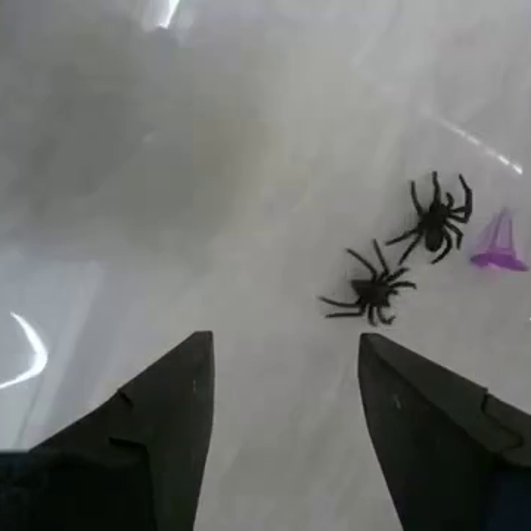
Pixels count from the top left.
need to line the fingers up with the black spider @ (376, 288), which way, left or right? right
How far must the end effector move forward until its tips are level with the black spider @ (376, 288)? 2.3 inches
